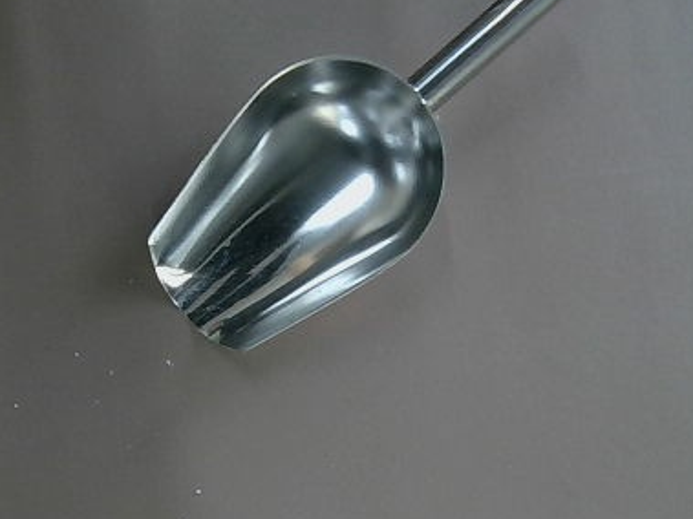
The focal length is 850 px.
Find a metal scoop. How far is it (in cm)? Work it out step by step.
Location: (319, 189)
Endpoints: (300, 63), (441, 176)
Span in the image = sqrt((441 - 300)^2 + (176 - 63)^2) = 181 px
Real span: about 7.9 cm
Depth = focal length * real span / span in the image = 850 * 7.9 / 181 = 37.1 cm
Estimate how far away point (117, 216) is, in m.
0.406
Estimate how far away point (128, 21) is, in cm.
40.9
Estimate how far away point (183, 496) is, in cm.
40.1
